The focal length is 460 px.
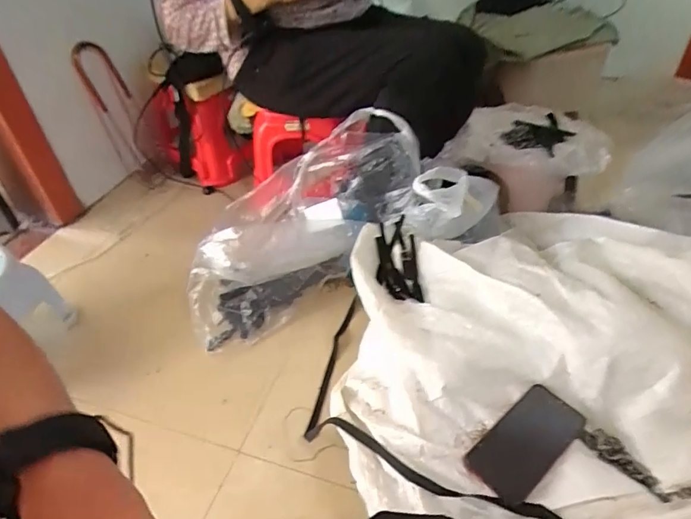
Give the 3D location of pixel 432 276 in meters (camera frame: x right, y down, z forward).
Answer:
(0.146, 0.029, 0.774)

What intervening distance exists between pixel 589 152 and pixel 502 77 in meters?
0.531

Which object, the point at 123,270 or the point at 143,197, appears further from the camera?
the point at 143,197

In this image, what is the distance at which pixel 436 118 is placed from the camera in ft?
3.841

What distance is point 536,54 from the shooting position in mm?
1417

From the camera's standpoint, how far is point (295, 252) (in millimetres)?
935

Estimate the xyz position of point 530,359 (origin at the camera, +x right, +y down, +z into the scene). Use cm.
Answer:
(25.7, 13.8, 63.8)

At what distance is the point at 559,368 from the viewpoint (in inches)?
24.66

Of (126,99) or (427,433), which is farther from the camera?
(126,99)

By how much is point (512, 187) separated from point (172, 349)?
0.799 meters

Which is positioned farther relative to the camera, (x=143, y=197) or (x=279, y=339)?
(x=143, y=197)

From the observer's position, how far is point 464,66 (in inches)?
38.98

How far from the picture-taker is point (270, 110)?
1109mm

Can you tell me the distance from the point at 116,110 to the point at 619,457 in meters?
1.421

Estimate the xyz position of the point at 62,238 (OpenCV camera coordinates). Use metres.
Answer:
(-0.765, -0.057, 1.245)

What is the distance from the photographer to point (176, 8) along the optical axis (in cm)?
94.0

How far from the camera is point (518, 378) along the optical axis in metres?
0.628

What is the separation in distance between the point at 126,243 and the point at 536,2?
1452 millimetres

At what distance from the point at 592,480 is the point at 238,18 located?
94.0 centimetres

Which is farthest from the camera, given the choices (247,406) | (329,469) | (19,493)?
(247,406)

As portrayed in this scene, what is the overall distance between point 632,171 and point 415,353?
84.9 centimetres

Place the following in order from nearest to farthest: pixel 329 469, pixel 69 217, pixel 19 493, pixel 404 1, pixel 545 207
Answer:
pixel 19 493, pixel 329 469, pixel 545 207, pixel 69 217, pixel 404 1

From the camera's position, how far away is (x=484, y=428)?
1.939 feet
